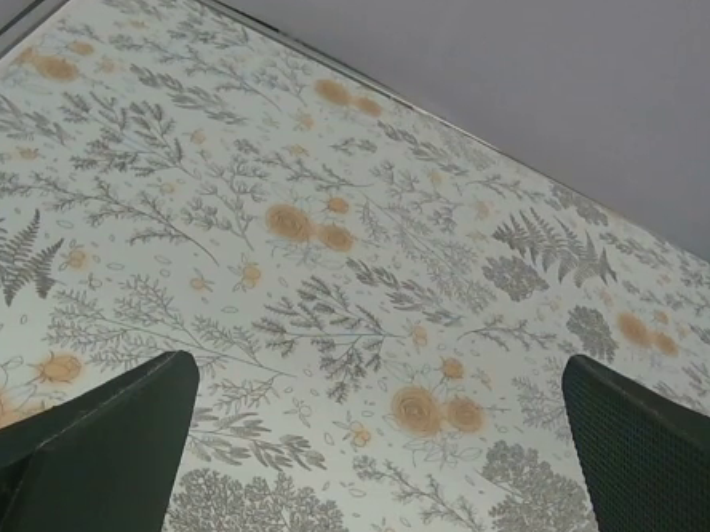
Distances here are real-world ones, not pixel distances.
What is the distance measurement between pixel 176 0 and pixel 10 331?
0.409 meters

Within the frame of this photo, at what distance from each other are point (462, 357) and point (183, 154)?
277 mm

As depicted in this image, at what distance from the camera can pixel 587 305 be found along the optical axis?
23.83 inches

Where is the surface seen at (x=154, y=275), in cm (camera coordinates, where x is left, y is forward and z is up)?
(13.6, 43.1, -0.7)

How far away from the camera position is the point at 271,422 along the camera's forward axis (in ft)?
1.301

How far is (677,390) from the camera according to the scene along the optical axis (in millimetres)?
581

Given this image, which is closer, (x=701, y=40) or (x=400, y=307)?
(x=400, y=307)

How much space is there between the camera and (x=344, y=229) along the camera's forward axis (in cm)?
53.3

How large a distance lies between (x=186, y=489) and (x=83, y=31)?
1.353 ft

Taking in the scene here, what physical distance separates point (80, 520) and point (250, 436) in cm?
29.8

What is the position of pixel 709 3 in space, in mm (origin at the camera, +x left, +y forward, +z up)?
(-347, 606, 257)

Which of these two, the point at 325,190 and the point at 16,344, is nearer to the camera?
the point at 16,344

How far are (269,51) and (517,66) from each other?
0.267m

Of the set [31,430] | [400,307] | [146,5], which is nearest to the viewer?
[31,430]

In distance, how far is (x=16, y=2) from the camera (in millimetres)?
574

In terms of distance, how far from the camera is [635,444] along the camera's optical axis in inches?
4.06

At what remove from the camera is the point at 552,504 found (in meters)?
0.443

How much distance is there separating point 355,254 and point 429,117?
258 millimetres

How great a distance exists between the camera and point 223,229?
1.574 ft

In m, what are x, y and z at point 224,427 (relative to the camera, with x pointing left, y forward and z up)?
(0.079, 0.383, -0.099)

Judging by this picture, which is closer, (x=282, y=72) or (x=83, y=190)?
(x=83, y=190)

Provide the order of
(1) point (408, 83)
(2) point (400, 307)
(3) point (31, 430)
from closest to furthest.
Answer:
1. (3) point (31, 430)
2. (2) point (400, 307)
3. (1) point (408, 83)

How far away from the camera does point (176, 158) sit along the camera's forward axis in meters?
0.506
